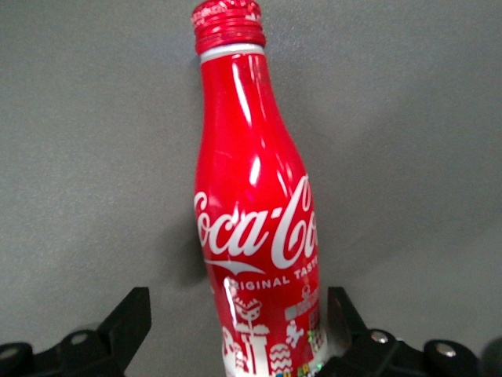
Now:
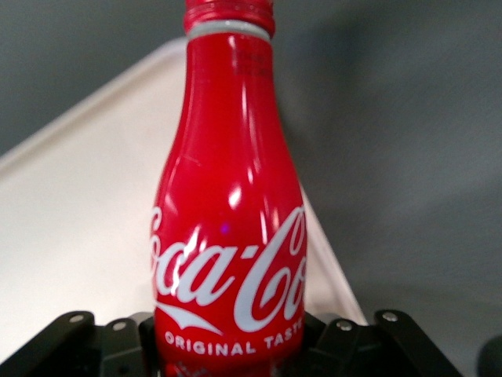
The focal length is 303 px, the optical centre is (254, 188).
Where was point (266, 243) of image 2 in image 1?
moved
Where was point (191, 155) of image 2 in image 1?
moved
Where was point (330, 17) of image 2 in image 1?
out of view
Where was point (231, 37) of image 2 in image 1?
moved
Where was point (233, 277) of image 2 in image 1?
moved
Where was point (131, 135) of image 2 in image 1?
out of view
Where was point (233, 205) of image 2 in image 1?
moved
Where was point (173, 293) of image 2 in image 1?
moved
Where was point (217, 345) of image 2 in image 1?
moved
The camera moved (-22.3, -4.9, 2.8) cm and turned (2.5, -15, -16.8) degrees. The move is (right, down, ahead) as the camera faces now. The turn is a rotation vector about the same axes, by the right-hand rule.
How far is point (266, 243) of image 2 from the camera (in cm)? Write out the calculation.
Match in image 1: it moved, so can't triangulate
Depth: about 8.3 cm
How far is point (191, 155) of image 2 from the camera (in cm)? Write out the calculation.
Match in image 1: it moved, so can't triangulate
Depth: about 8.6 cm
